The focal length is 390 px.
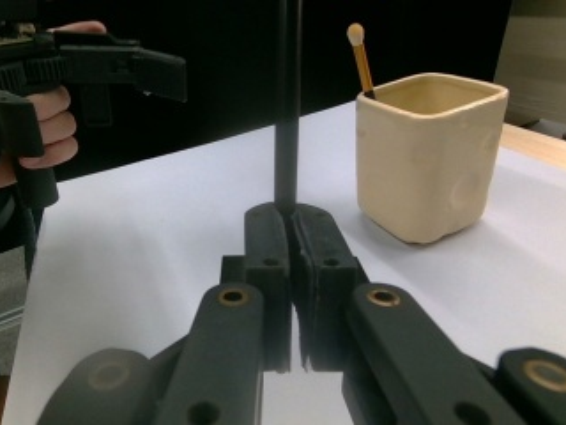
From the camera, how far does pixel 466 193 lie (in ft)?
0.970

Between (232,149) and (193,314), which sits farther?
(232,149)

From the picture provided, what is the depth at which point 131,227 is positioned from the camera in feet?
1.266

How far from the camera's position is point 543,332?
0.240 metres

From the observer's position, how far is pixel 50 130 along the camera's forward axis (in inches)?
9.18

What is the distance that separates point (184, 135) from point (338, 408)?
0.698 m

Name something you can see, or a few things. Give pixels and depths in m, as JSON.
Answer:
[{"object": "thin wooden stick", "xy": [361, 59], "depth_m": 0.290}]

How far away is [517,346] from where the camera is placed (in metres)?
0.234

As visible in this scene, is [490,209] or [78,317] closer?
[78,317]

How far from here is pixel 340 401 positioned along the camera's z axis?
8.41 inches

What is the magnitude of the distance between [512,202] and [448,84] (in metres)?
0.121

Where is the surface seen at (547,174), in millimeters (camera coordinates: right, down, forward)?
(248, -36, 383)

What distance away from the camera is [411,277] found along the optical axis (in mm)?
289

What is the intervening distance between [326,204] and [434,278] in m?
0.130

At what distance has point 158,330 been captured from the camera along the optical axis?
10.51 inches

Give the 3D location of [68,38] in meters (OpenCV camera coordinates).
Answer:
(-0.133, -0.108, 0.225)

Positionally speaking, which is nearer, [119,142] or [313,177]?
[313,177]

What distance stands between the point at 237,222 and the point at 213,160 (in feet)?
0.527
